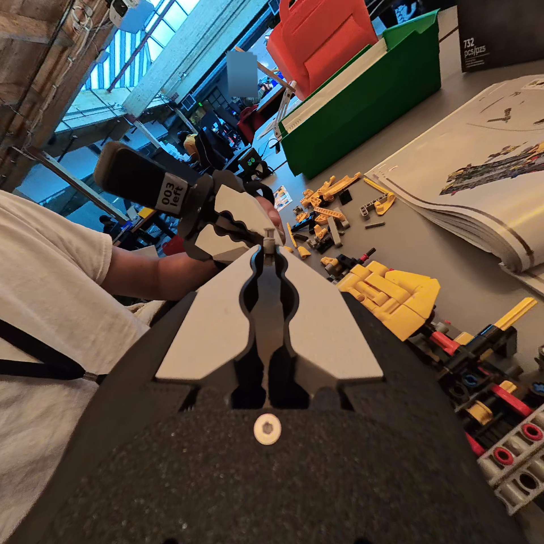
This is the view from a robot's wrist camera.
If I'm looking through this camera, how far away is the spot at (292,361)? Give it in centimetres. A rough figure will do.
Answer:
7 cm
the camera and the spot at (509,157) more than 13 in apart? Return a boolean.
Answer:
False
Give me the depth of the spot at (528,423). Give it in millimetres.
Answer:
100 mm
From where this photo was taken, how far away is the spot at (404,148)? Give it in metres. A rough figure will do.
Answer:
0.34 m
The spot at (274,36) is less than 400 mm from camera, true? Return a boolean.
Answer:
False
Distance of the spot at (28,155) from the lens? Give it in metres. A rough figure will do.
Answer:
4.35 m
